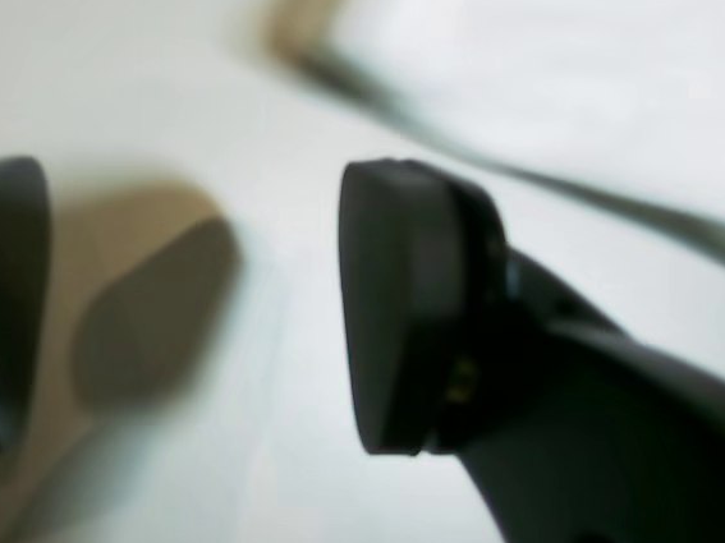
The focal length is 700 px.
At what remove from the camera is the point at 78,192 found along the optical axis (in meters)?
0.114

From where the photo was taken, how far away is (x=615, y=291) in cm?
16.8

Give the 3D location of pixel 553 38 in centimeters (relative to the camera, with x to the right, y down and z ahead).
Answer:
(4.2, -5.3, 16.8)

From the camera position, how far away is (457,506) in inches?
5.70

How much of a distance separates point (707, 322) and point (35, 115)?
0.505 ft

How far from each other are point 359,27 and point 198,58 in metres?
0.035

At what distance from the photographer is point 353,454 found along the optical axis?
13.6cm

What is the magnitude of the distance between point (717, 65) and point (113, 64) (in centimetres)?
14.9

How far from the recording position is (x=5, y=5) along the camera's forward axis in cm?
11.1

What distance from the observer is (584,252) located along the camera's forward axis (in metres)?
0.165

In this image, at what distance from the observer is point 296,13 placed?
0.138 m

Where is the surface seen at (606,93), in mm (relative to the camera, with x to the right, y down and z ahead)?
(54, -41, 173)

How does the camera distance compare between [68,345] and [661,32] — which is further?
[661,32]

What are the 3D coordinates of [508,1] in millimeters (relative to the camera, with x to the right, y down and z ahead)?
(31, -61, 163)

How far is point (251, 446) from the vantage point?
4.94 inches

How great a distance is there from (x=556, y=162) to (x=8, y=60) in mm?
117

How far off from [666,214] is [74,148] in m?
0.134

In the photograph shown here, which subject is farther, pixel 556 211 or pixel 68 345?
pixel 556 211

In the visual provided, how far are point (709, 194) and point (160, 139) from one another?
131 mm

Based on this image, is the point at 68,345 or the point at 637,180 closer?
the point at 68,345

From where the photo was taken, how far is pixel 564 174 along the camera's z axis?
0.542 ft
